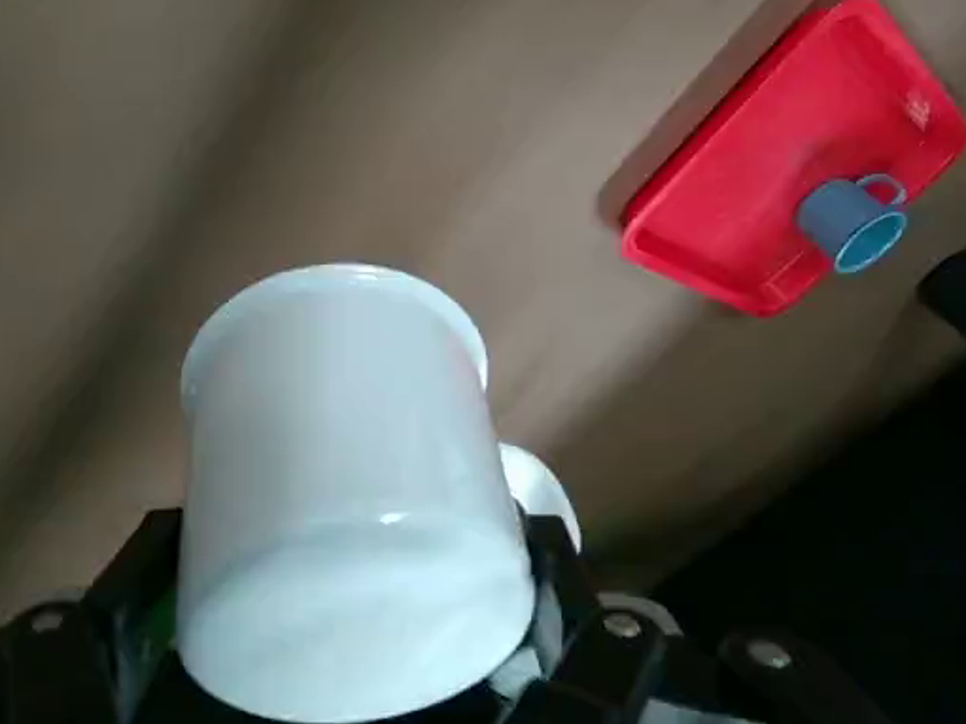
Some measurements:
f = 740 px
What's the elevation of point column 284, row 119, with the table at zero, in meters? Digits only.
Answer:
0.000
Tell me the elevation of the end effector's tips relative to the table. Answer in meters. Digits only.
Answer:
0.328
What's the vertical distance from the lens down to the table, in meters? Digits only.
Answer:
0.400
